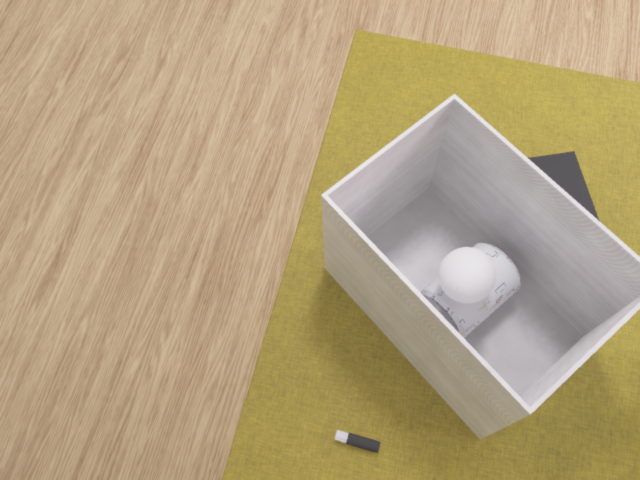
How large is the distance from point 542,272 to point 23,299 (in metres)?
1.502

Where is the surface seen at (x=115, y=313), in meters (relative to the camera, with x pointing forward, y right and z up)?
(1.779, -0.573, -0.206)

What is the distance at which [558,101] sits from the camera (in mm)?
984

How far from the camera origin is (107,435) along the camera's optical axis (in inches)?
64.91

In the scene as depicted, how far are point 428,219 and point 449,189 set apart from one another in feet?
0.181

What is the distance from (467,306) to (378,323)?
12.2 centimetres

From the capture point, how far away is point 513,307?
0.852m

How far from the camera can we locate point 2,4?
7.335 ft

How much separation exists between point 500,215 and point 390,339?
214mm

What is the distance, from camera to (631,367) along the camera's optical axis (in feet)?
2.692

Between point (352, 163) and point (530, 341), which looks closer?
point (530, 341)

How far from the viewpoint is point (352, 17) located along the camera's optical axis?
218.0cm

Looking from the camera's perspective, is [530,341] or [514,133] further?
[514,133]

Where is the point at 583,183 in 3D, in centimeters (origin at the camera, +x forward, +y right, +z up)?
(84.6, 35.1, 7.5)

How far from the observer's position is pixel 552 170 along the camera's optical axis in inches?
33.64

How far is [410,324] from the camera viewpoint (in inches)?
28.26

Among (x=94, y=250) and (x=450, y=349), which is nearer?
(x=450, y=349)
